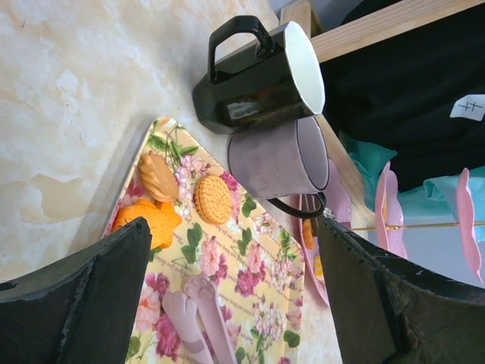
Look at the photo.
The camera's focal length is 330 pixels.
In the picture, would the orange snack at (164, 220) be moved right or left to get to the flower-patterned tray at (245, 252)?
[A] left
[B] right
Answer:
[B]
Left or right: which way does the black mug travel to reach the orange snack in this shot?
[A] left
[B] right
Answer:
[A]
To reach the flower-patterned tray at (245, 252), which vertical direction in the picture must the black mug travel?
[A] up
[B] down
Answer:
[B]
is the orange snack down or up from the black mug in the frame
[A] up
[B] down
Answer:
[B]
